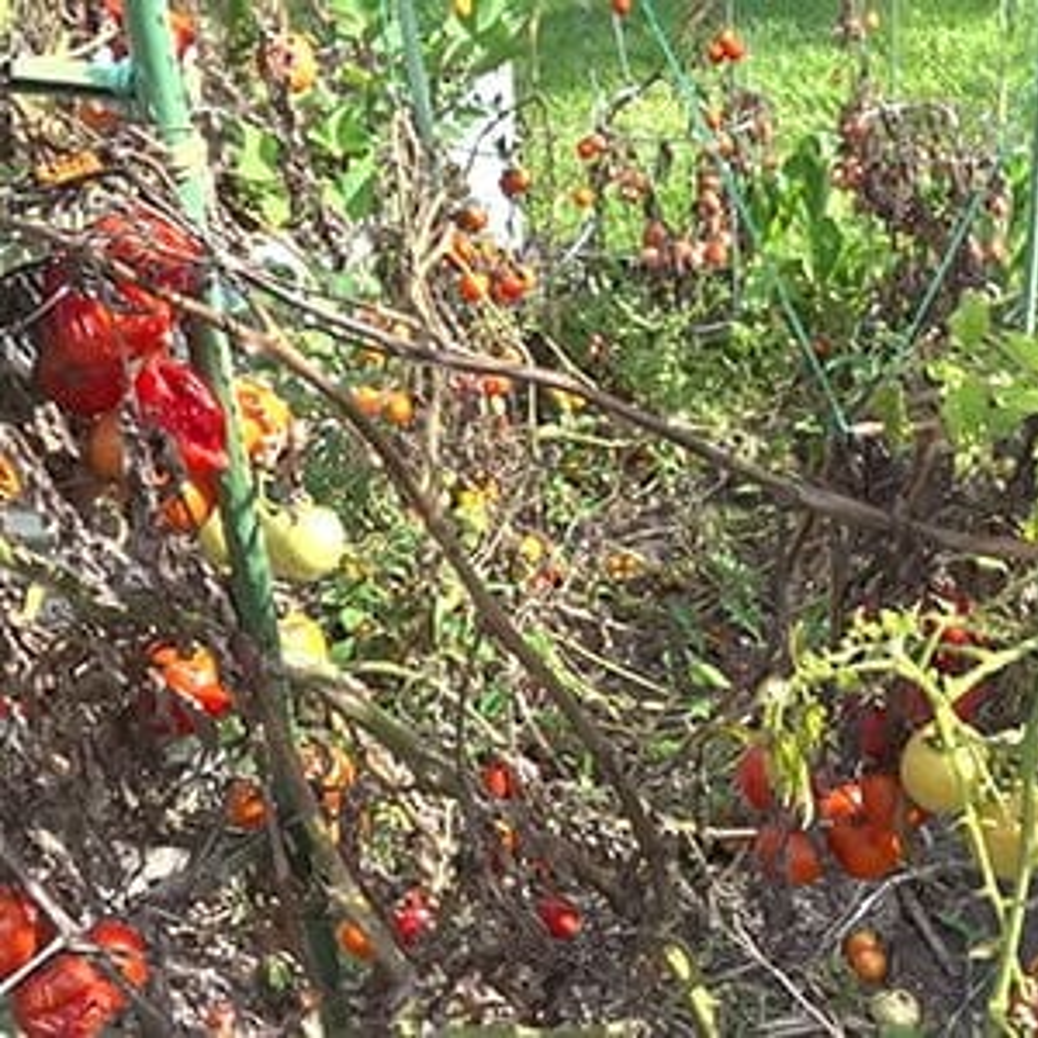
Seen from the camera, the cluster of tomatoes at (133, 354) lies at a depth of 147cm.
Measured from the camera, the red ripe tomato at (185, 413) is 154cm away.
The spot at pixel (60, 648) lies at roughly 159cm from the camera.
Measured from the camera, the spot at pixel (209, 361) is 157cm away.
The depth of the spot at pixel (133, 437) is 150cm.
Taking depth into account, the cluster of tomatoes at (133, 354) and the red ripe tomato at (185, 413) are 7cm apart.
